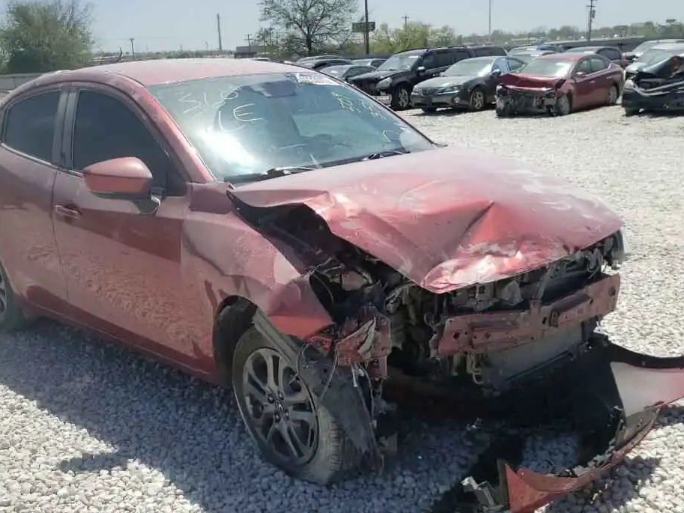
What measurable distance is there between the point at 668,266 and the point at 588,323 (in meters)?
2.96

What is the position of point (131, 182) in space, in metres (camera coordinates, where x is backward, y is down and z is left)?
(-3.67, -0.35, 1.00)

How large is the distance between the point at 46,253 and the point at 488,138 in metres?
13.0

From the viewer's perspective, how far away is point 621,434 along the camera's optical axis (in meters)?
3.36

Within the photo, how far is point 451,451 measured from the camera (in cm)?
371

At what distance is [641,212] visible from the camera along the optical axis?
8.65 meters

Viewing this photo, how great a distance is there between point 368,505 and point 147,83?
256 centimetres

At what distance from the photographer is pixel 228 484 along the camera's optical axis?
3.51m

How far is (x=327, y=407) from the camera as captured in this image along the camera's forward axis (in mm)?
3248

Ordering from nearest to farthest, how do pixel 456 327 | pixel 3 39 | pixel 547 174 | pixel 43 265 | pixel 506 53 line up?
pixel 456 327
pixel 547 174
pixel 43 265
pixel 506 53
pixel 3 39

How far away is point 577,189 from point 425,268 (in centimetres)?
119

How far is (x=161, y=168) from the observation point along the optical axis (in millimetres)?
3909

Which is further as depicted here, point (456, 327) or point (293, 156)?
point (293, 156)

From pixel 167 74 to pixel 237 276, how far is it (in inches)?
66.0

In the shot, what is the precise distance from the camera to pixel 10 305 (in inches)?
212

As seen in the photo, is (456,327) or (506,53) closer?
(456,327)

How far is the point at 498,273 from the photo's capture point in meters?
3.05

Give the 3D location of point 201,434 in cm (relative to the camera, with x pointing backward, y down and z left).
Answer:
(-397, 93, 73)

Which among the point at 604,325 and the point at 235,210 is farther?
the point at 604,325

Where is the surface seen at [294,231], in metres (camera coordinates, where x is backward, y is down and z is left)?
(-3.37, -0.11, 0.21)

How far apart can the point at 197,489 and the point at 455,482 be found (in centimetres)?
118

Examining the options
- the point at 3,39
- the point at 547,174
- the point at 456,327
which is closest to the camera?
the point at 456,327

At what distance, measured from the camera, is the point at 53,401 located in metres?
4.49
